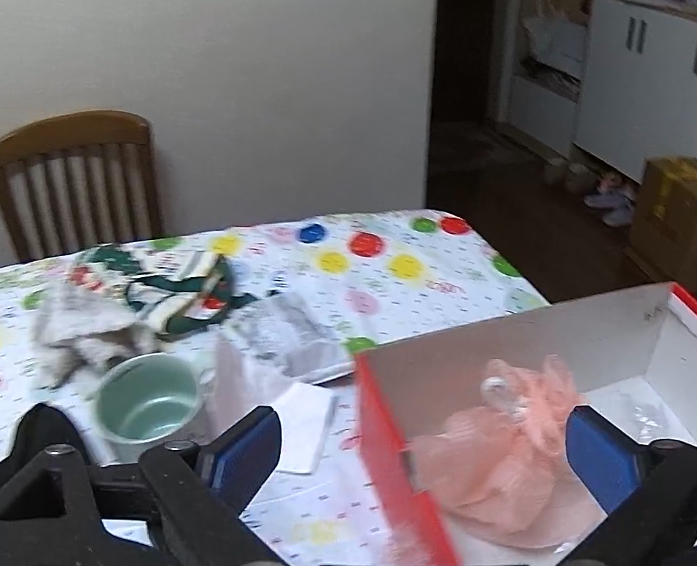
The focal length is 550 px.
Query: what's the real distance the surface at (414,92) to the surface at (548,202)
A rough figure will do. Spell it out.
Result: fifty-one inches
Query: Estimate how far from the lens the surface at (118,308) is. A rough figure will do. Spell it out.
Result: nineteen inches
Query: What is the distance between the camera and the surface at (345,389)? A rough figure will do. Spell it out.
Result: nineteen inches
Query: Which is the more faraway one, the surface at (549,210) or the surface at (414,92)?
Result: the surface at (549,210)
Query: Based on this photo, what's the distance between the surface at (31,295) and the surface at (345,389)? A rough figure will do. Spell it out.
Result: seventeen inches
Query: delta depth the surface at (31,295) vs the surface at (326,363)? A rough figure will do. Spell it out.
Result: five inches
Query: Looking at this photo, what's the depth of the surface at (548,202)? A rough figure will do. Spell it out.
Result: ninety-six inches
